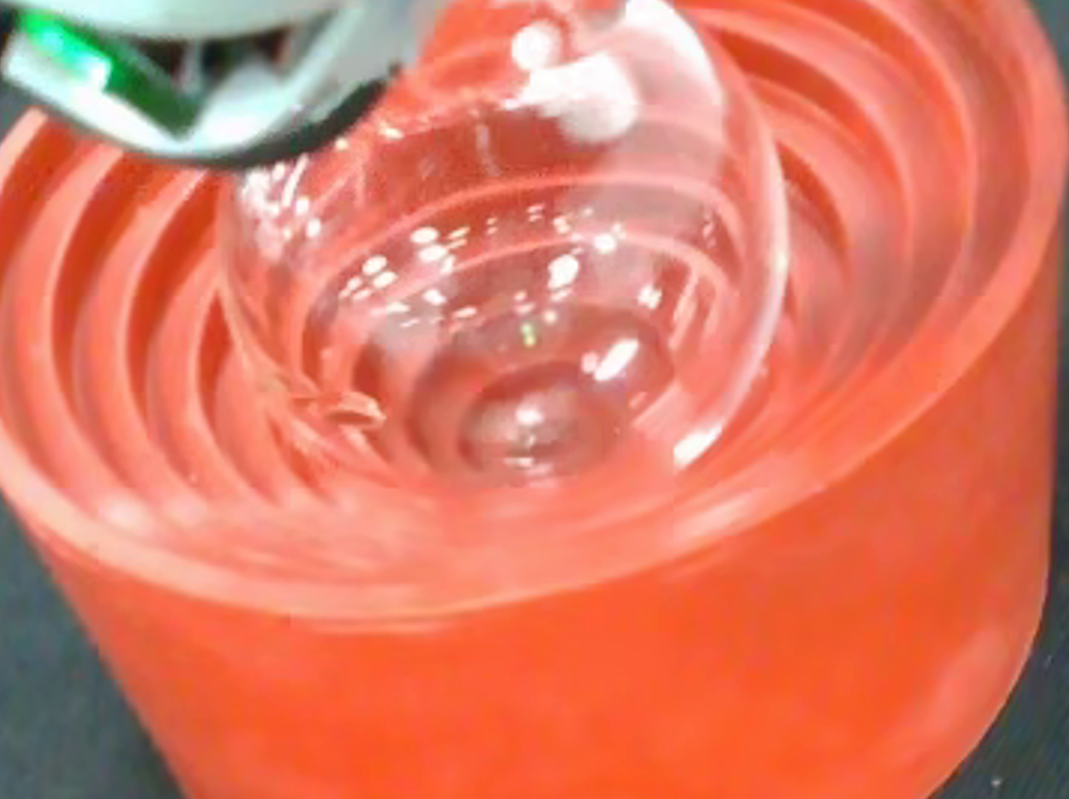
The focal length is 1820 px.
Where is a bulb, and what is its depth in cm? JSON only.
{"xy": [519, 285], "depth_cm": 15.1}
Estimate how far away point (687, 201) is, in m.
0.15
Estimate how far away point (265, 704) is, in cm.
13.9
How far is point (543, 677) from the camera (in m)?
0.13
